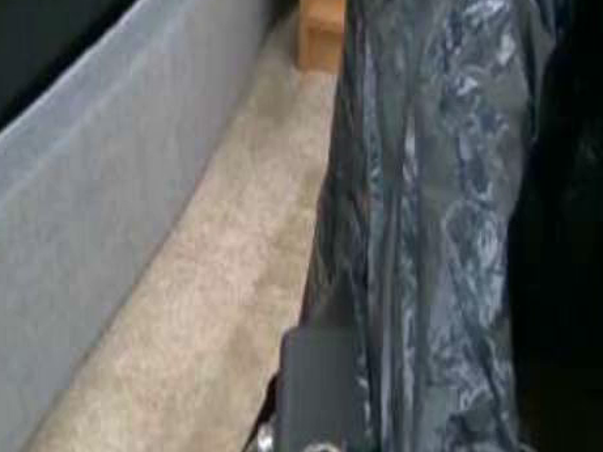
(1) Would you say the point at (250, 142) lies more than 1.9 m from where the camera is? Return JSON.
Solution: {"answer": false}
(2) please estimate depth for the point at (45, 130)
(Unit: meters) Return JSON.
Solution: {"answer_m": 0.524}
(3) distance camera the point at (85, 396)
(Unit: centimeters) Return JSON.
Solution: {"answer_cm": 58.3}
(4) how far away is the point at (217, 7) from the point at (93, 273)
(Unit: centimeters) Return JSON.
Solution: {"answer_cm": 31.1}
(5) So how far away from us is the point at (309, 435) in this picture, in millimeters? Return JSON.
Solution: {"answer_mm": 100}
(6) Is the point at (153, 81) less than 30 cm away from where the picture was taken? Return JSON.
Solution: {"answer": false}
